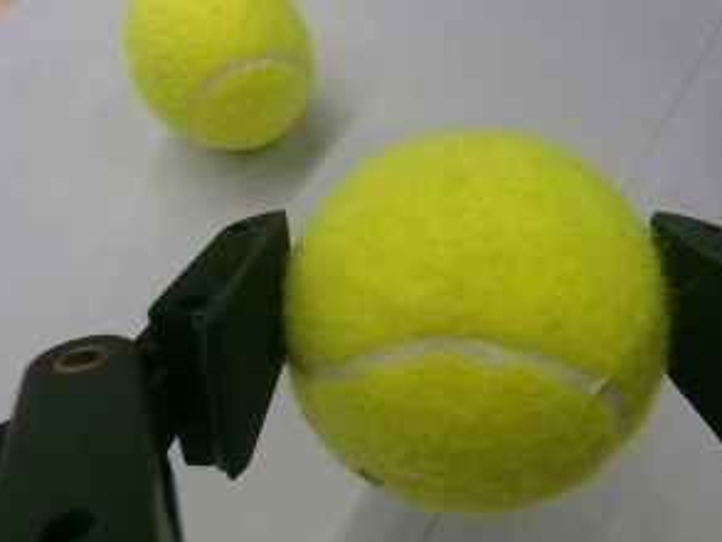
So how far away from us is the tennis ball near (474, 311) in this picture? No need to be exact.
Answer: Looks like 3 inches.
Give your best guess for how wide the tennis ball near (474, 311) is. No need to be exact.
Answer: Something like 3 inches.
